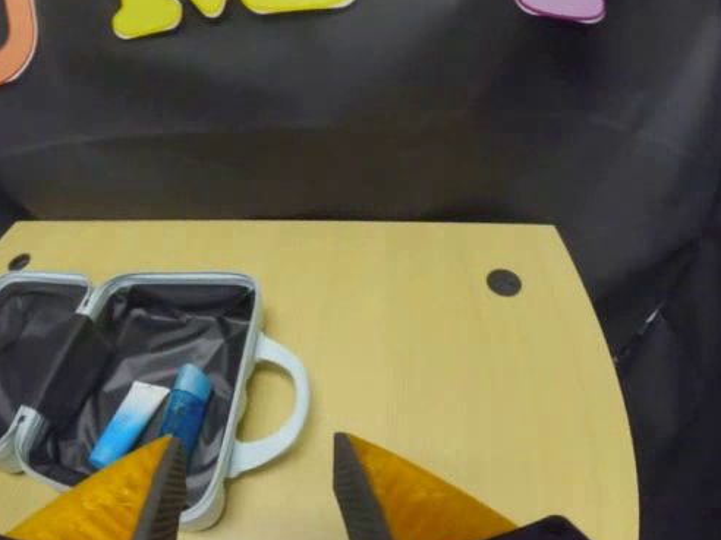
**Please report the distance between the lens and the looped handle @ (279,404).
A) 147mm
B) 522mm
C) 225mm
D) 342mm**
B

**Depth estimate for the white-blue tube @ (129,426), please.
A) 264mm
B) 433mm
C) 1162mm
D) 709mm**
B

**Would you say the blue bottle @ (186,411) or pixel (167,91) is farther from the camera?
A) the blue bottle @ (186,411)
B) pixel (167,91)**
B

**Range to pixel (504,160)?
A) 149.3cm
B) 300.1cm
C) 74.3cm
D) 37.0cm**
C

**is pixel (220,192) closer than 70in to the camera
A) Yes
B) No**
A

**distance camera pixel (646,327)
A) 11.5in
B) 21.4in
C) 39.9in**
C

